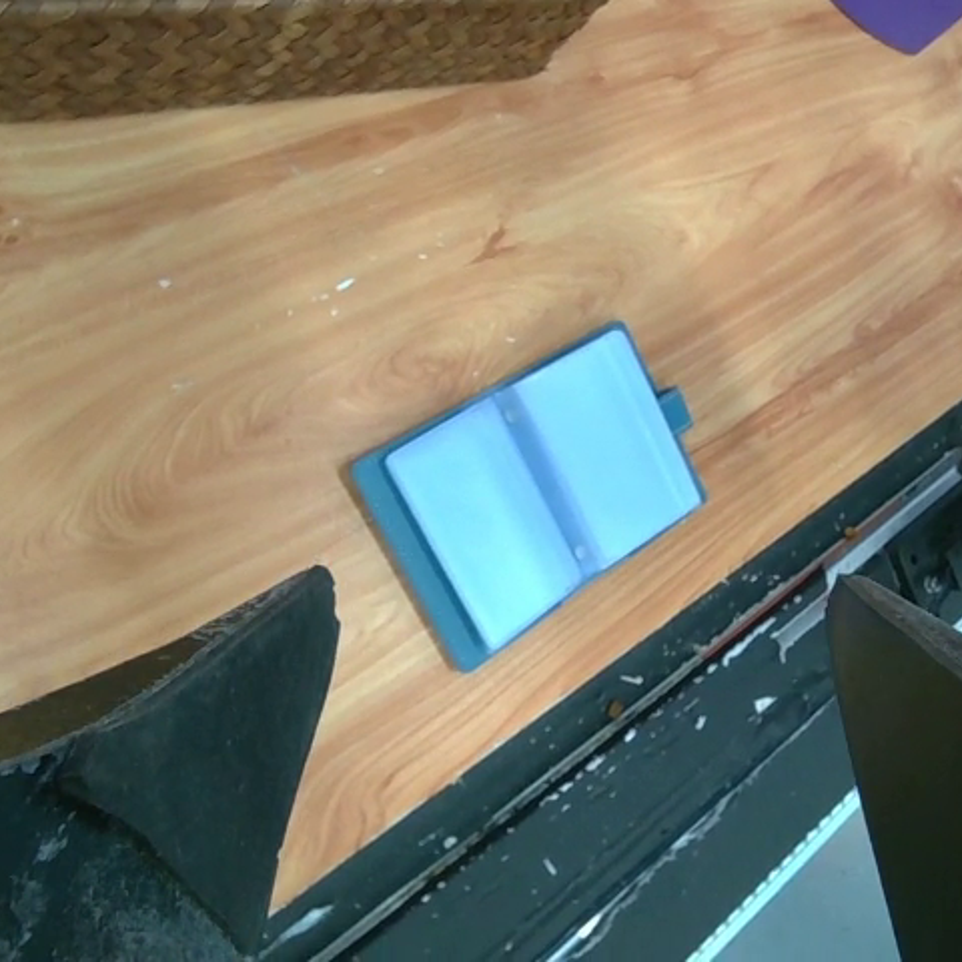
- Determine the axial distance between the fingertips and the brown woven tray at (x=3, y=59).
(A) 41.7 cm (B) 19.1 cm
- (B)
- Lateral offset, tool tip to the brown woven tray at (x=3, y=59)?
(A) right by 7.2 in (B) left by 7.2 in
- (B)
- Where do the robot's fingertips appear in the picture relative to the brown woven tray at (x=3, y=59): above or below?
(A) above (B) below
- (B)
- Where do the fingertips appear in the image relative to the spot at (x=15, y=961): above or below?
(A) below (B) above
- (B)
